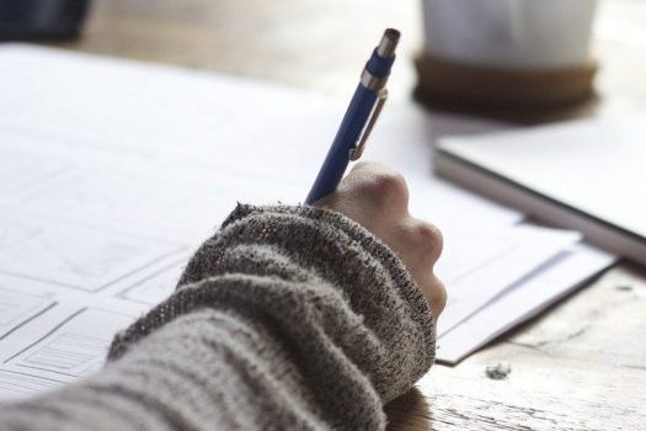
Q: From where this photo was taken, how far away is the silver pen clip at (x=369, y=126)? I need it in inches. Round it.
A: Around 34 inches.
